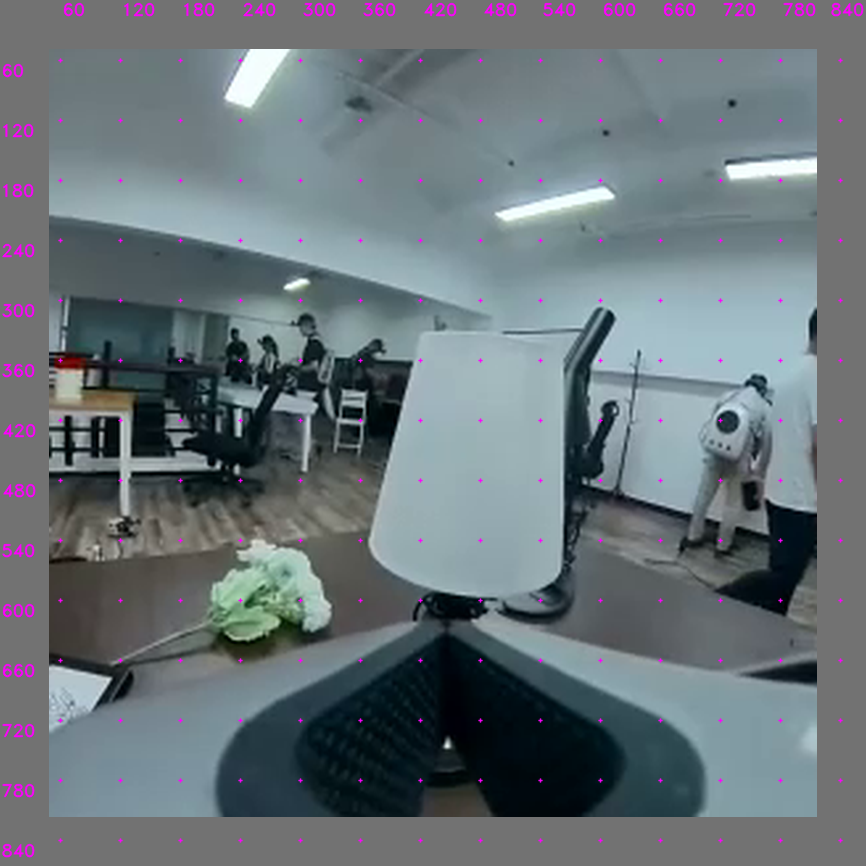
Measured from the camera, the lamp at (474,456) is twenty-five centimetres away.
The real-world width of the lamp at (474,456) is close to twelve centimetres.
